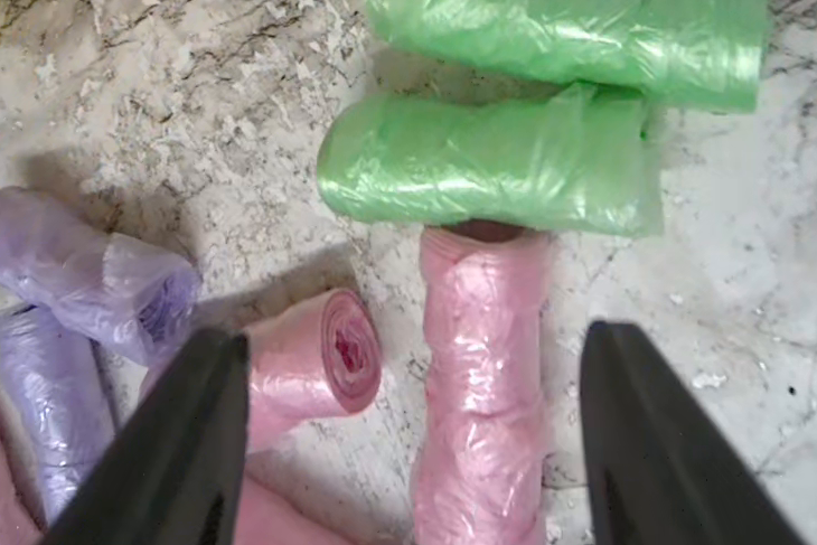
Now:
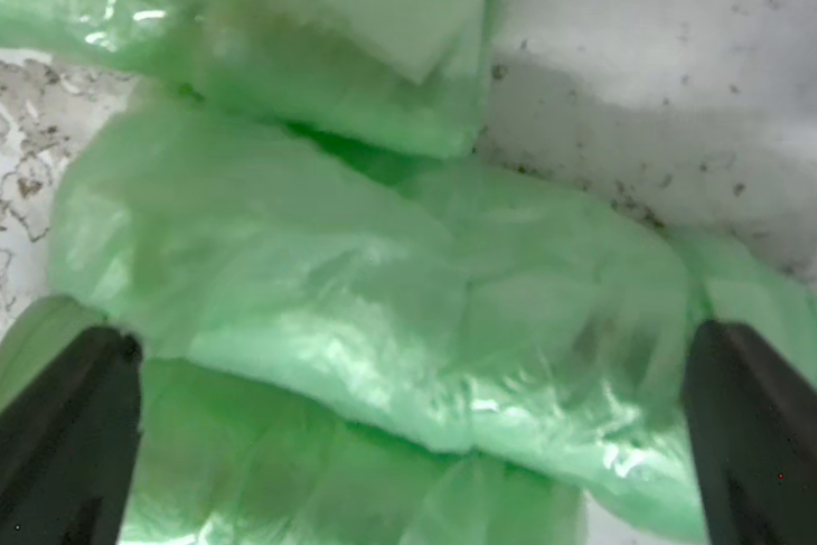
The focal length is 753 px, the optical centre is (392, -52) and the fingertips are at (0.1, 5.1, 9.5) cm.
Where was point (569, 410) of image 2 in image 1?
[613, 28]
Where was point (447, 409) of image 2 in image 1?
[546, 40]
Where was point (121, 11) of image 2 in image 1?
out of view
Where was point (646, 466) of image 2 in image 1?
[673, 57]
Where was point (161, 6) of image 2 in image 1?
out of view
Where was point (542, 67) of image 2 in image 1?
out of view
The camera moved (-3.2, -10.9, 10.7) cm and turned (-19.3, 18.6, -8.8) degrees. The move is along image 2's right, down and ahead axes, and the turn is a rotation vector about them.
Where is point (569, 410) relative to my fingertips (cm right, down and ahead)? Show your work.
Match in image 1: (613, 28)
Lens distortion: small
Corrected for the turn = (613, 28) rotated by (19.3, -18.6, 8.8) degrees = (368, -215)
Shift in y = -215 - 410 = -625 px
Pixels from centre = -215 - (-52) = -163 px
Depth = (focal length * move down - pixels from centre * move ahead) / shift = (753 * (-10.9) - (-163) * 10.7) / (-625) = (-8207.7 - (-1744.1)) / (-625) = -6463.6 / (-625) = 10.3 cm
Right of the camera ≈ 2.4 cm
Down from the camera ≈ 5.9 cm
Offset = (right, down, depth) - fingertips = (2.4, 5.9, 10.3) - (0.1, 5.1, 9.5) = (2.3, 0.8, 0.8) cm
Between the fingers? maybe
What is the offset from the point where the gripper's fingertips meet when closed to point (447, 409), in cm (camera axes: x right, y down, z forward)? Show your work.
Match in image 1: (546, 40)
Lens distortion: small
Corrected for the turn = (546, 40) rotated by (19.3, -18.6, 8.8) degrees = (302, -214)
Shift in y = -214 - 409 = -623 px
Pixels from centre = -214 - (-52) = -162 px
Depth = (focal length * move down - pixels from centre * move ahead) / shift = (753 * (-10.9) - (-162) * 10.7) / (-623) = (-8207.7 - (-1733.4)) / (-623) = -6474.3 / (-623) = 10.4 cm
Right of the camera ≈ 0.7 cm
Down from the camera ≈ 5.9 cm
Offset = (right, down, depth) - fingertips = (0.7, 5.9, 10.4) - (0.1, 5.1, 9.5) = (0.6, 0.8, 0.9) cm
Between the fingers? maybe
